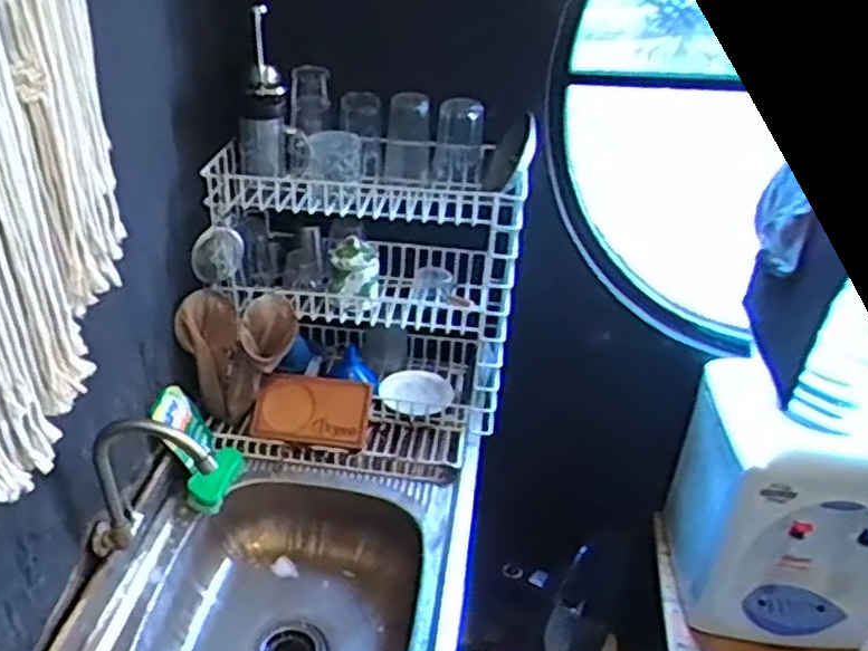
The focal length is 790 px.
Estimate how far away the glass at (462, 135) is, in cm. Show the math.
Edges: (465, 97), (455, 183)
True size ≈ 14.1 cm
Size in the image = √((465 - 455)² + (183 - 97)²) = 87 px
Distance from the camera = focal length × true size / size in the image = 790 × 14.1 / 87 = 128.0 cm
